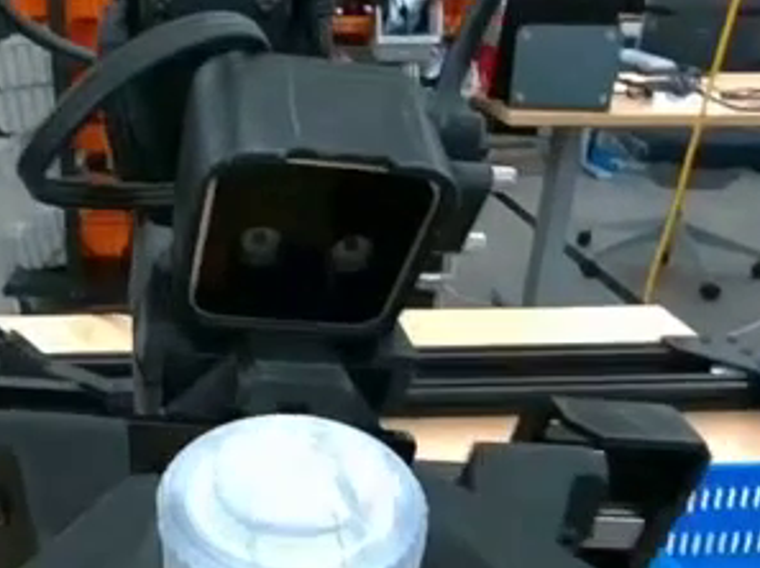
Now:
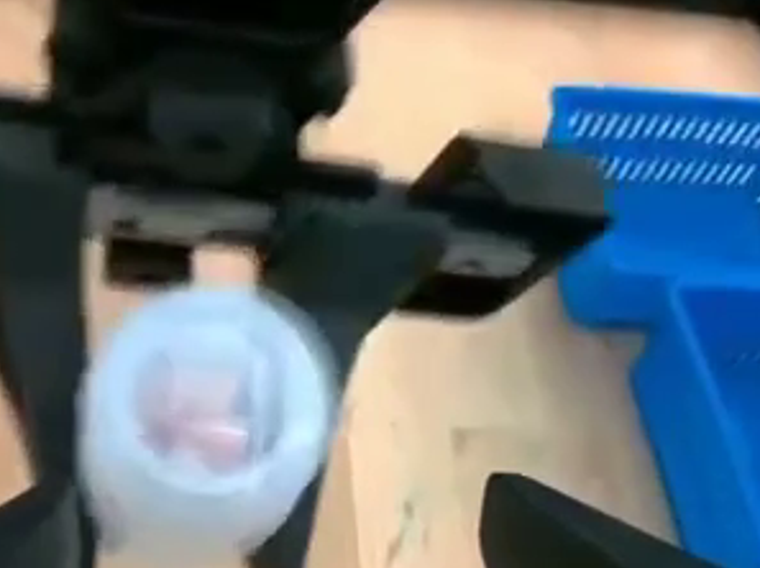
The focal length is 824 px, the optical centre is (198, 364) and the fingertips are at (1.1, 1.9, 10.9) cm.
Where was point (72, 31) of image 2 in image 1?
[157, 343]
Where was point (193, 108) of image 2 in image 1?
[276, 371]
